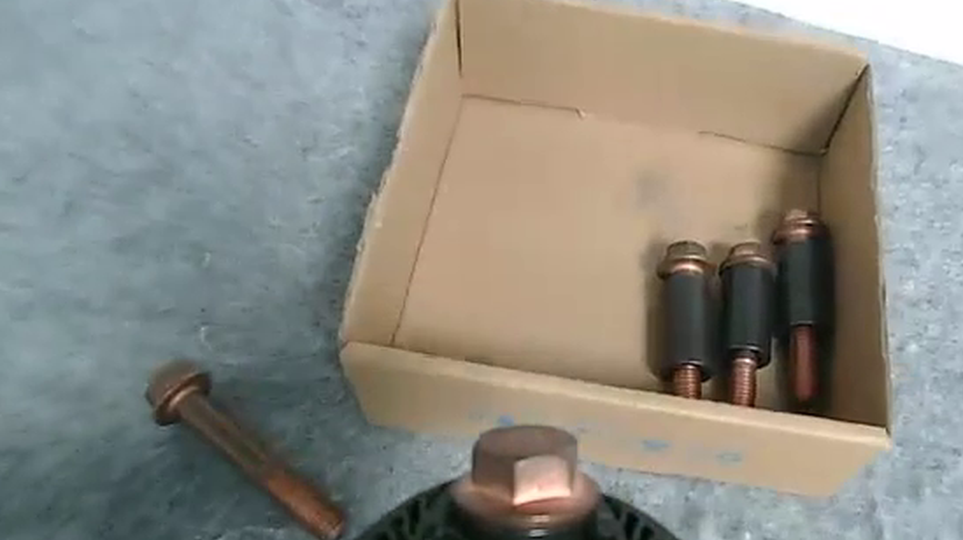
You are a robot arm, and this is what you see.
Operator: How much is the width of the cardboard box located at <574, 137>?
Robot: approximately 6.2 inches
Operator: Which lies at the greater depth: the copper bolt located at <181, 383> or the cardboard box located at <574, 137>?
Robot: the cardboard box
